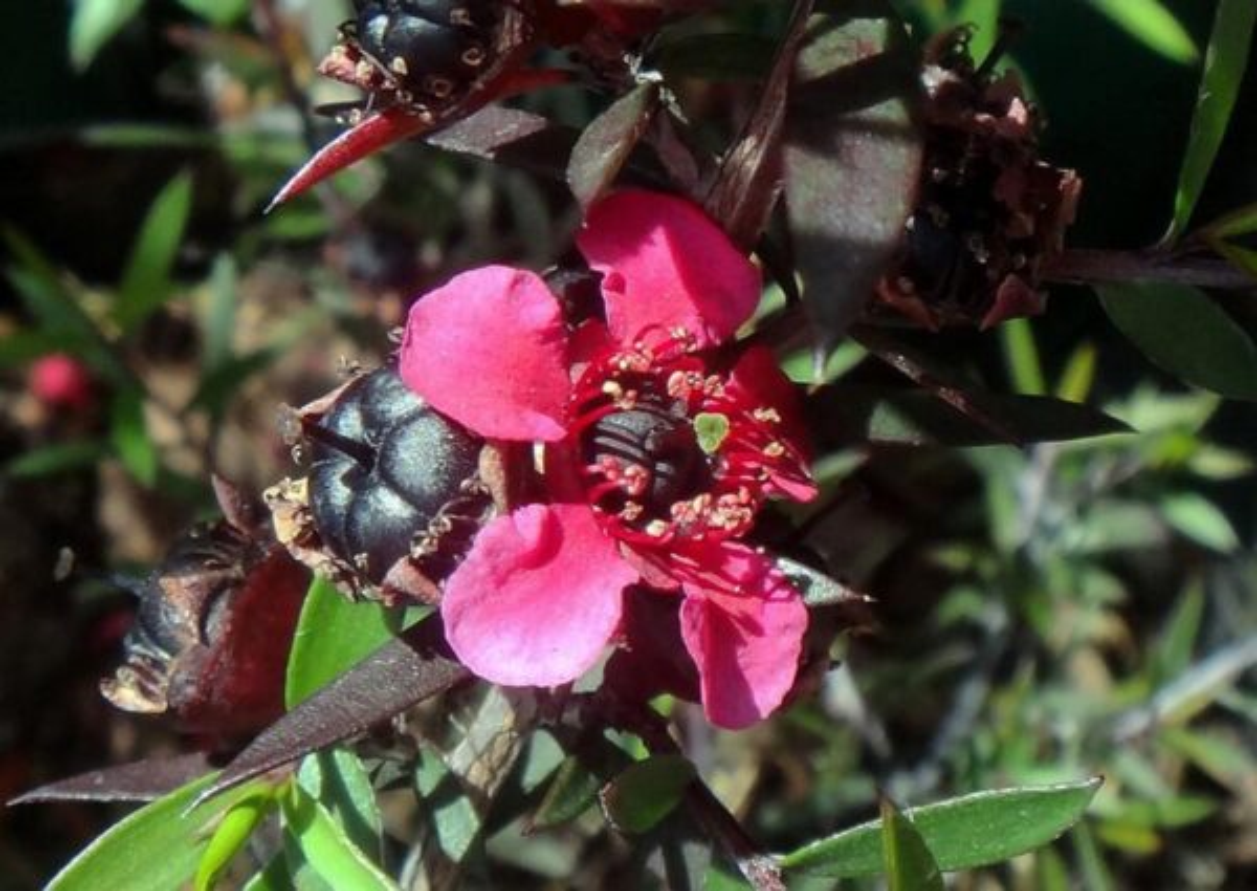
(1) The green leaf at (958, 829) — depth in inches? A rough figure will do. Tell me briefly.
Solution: That's 4 inches.
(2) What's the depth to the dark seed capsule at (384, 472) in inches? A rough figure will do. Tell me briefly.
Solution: Somewhere near 3 inches.
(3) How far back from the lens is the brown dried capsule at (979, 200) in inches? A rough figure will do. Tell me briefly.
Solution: 3 inches.
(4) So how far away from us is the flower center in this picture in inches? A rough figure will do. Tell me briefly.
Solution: Approximately 4 inches.
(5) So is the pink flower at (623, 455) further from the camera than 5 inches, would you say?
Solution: No.
